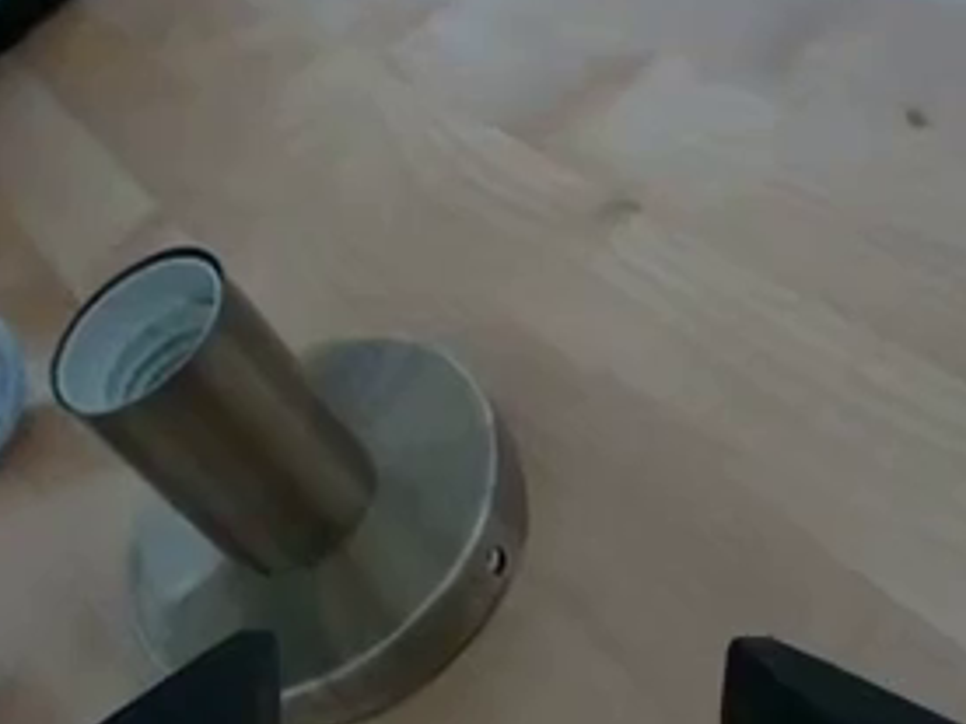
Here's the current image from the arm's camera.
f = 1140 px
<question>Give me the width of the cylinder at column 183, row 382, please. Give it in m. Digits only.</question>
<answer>0.036</answer>
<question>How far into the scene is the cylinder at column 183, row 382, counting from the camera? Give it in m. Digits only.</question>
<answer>0.204</answer>
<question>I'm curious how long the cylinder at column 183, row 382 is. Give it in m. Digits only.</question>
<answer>0.070</answer>
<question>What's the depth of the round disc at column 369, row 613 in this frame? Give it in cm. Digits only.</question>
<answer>23.1</answer>
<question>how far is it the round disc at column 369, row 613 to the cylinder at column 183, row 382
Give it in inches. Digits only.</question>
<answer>2.4</answer>
